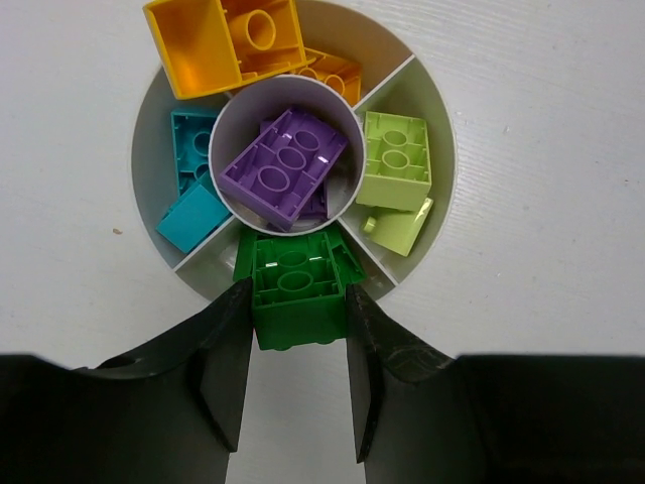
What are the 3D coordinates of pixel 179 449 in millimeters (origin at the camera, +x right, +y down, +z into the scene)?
(-23, 35, 68)

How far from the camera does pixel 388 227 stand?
0.663 feet

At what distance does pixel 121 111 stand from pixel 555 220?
30.7 cm

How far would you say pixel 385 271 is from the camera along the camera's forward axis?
0.592ft

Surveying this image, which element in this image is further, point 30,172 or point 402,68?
point 30,172

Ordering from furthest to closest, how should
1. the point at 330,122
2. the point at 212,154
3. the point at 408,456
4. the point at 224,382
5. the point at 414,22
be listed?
the point at 414,22, the point at 330,122, the point at 212,154, the point at 224,382, the point at 408,456

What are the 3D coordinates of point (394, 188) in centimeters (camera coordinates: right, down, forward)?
(3.6, -2.6, 17.8)

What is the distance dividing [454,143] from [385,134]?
0.035 m

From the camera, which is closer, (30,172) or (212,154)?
(212,154)

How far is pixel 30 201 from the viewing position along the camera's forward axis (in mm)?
273

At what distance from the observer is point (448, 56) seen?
0.864ft

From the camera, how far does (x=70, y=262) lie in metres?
0.275

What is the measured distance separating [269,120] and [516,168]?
18.3cm

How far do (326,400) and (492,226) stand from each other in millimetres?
168

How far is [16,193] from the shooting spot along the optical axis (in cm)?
27.3

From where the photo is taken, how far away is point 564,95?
0.867 ft

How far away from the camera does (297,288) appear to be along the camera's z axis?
14.9 cm
